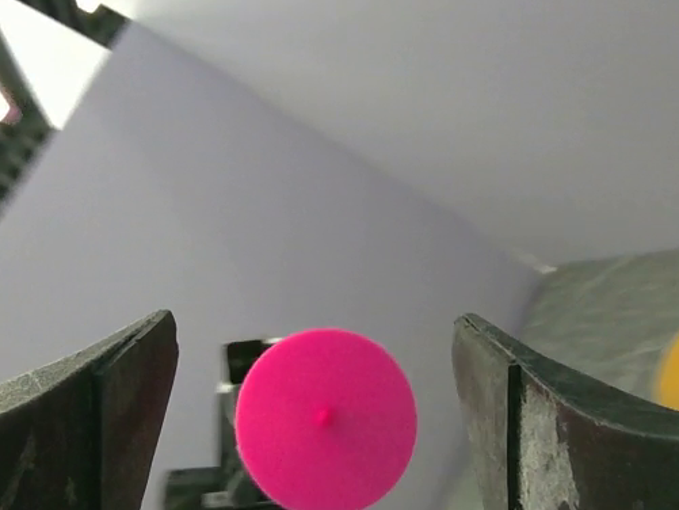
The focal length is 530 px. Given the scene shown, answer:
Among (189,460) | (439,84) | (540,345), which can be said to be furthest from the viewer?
(540,345)

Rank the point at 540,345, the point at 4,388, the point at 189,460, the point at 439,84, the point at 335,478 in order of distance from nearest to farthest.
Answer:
the point at 4,388 → the point at 335,478 → the point at 439,84 → the point at 189,460 → the point at 540,345

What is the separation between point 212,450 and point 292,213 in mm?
415

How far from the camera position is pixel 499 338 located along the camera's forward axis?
4.62 inches

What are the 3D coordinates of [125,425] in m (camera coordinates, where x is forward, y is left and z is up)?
(0.111, 0.045, -0.036)

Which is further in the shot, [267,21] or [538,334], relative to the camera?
[538,334]

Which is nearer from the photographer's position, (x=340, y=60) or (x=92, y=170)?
(x=340, y=60)

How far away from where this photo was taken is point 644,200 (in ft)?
2.248

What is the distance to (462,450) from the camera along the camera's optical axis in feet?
3.157

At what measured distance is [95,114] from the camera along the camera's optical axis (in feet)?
2.861

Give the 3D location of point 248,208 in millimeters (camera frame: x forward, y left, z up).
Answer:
(916, 156, 80)

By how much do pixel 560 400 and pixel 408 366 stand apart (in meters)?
0.896

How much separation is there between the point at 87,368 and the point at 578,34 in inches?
21.12

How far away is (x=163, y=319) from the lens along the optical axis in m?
0.137

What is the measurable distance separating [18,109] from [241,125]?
127.80 inches

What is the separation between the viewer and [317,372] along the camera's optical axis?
217mm

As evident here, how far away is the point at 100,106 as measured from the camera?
0.876 metres

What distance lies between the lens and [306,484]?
0.683 ft

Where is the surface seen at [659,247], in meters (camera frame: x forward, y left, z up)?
(0.772, -0.465, 0.011)

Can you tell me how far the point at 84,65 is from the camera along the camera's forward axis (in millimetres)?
1215

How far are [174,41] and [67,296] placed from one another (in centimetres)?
46.8

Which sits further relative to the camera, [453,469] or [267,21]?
[453,469]

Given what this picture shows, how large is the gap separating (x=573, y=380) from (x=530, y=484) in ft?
0.063
